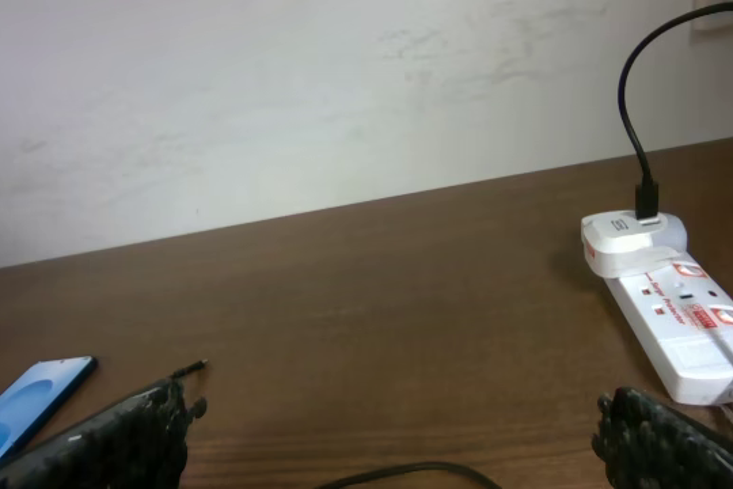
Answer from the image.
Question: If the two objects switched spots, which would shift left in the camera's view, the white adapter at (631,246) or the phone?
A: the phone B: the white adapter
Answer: B: the white adapter

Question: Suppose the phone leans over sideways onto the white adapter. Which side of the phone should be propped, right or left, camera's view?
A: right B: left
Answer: A: right

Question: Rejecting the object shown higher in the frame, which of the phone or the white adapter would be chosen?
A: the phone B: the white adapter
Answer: A: the phone

